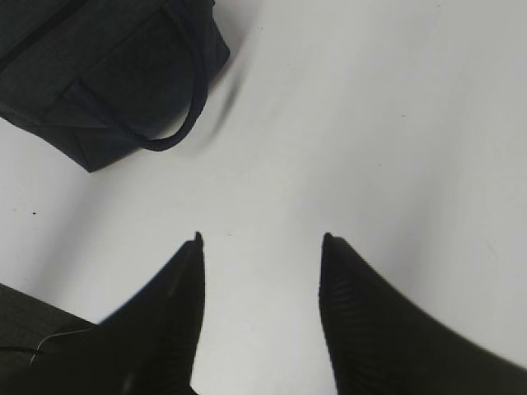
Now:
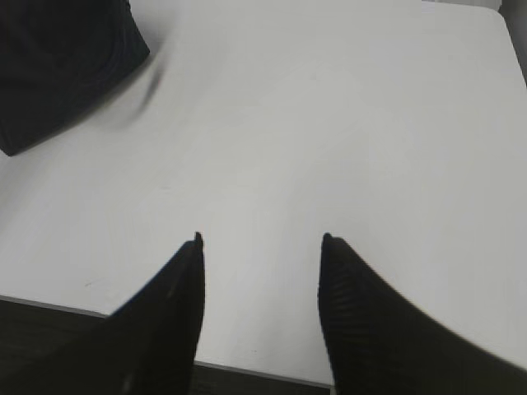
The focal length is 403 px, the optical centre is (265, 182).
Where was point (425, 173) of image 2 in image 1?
[489, 272]
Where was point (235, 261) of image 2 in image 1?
[282, 331]
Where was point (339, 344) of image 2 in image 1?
on the gripper
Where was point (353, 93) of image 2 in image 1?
[438, 154]
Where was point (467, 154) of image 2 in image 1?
out of view
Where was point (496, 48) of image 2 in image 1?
out of view
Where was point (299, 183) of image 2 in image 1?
hidden
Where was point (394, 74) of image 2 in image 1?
[491, 134]
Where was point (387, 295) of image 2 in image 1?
on the gripper
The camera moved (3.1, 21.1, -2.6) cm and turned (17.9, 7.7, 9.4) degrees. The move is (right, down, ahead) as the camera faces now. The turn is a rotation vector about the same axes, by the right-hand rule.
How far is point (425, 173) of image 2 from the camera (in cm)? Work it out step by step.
Match in image 1: (489, 272)
Lens distortion: small
Corrected for the turn = (489, 272) rotated by (-17.9, -7.7, -9.4) degrees = (465, 369)
Disparity in y = 369 − 173 = 196 px
Pixels from centre = 369 − 182 = 187 px
Depth = (focal length × move down − pixels from centre × move ahead) ÷ disparity = (403 × 21.1 − 187 × (-2.6)) ÷ 196 = (8503.3 − (-486.2)) ÷ 196 = 8989.5 ÷ 196 = 45.9 cm
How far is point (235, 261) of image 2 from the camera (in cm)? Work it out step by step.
Match in image 1: (282, 331)
Lens distortion: small
Corrected for the turn = (282, 331) rotated by (-17.9, -7.7, -9.4) degrees = (266, 497)
Disparity in y = 497 − 261 = 236 px
Pixels from centre = 497 − 182 = 315 px
Depth = (focal length × move down − pixels from centre × move ahead) ÷ disparity = (403 × 21.1 − 315 × (-2.6)) ÷ 236 = (8503.3 − (-819)) ÷ 236 = 9322.3 ÷ 236 = 39.5 cm
